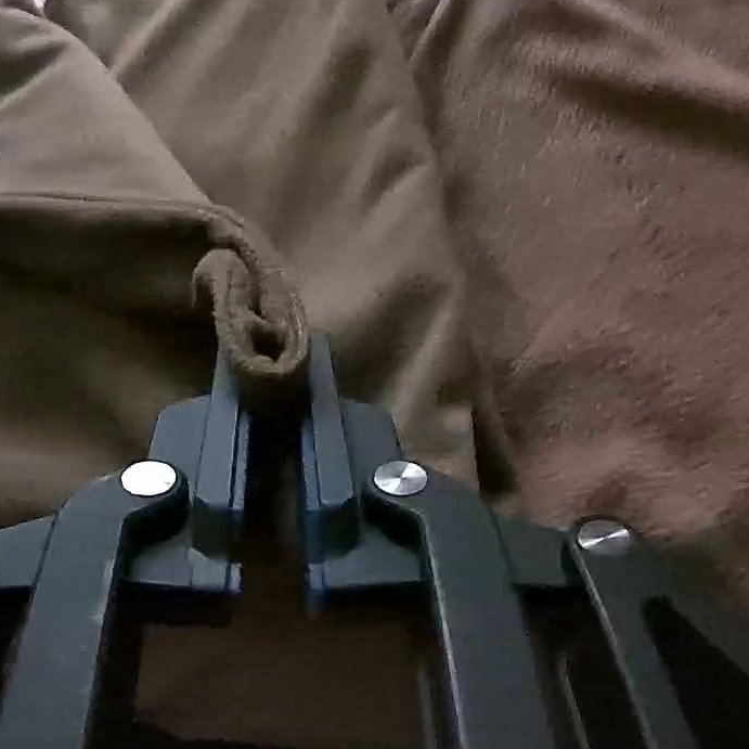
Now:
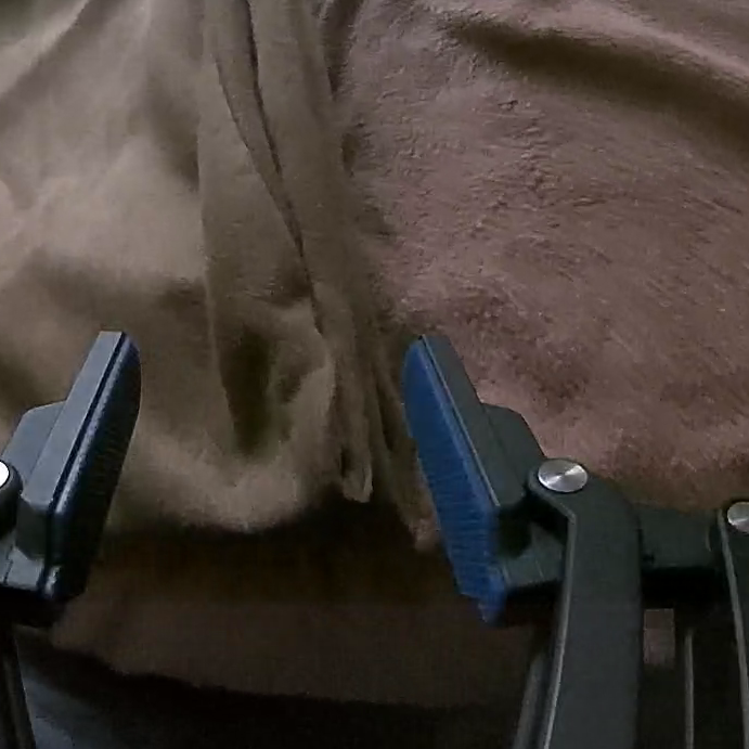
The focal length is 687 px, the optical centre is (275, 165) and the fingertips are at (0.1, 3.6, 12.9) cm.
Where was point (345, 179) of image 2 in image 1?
[450, 227]
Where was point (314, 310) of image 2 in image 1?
[434, 356]
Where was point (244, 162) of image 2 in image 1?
[343, 202]
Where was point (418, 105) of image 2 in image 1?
[525, 154]
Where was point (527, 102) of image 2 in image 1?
[635, 154]
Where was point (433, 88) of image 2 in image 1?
[538, 137]
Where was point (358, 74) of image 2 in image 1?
[457, 120]
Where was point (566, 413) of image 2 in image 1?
[693, 457]
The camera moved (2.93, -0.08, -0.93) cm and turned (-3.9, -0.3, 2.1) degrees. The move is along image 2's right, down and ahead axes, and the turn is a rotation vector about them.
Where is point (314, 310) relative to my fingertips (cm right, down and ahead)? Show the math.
Match in image 1: (434, 356)
Lens distortion: small
With the camera's turn undone = (434, 356) rotated by (3.9, 0.3, -2.1) degrees = (441, 301)
Disparity in x = 441 - 314 = 127 px
Pixels from centre = 441 - 275 = 166 px
Depth = (focal length * move right - pixels from centre * move ahead) / disparity = (687 * 2.93 - 166 * (-0.93)) / 127 = (2012.91 - (-154.38)) / 127 = 2167.29 / 127 = 17.1 cm
Right of the camera = (x - centre x) * depth / focal length = (314 - 275) * 17.1 / 687 = 1.0 cm
Down from the camera = (y - centre y) * depth / focal length = (310 - 165) * 17.1 / 687 = 3.6 cm
From the fingertips = (right, down, depth) - fingertips = (1.0, 3.6, 17.1) - (0.1, 3.6, 12.9) = (0.9, 0.0, 4.2) cm
Would closing now pinch that exact spot? no
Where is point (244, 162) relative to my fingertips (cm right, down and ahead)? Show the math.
Match in image 1: (343, 202)
Lens distortion: small
With the camera's turn undone = (343, 202) rotated by (3.9, 0.3, -2.1) degrees = (347, 153)
Disparity in x = 347 - 244 = 103 px
Pixels from centre = 347 - 275 = 72 px
Depth = (focal length * move right - pixels from centre * move ahead) / disparity = (687 * 2.93 - 72 * (-0.93)) / 103 = (2012.91 - (-66.96)) / 103 = 2079.87 / 103 = 20.2 cm
Right of the camera = (x - centre x) * depth / focal length = (244 - 275) * 20.2 / 687 = -0.9 cm
Down from the camera = (y - centre y) * depth / focal length = (162 - 165) * 20.2 / 687 = -0.1 cm
From the fingertips = (right, down, depth) - fingertips = (-0.9, -0.1, 20.2) - (0.1, 3.6, 12.9) = (-1.0, -3.7, 7.3) cm
Would closing now pinch that exact spot? no
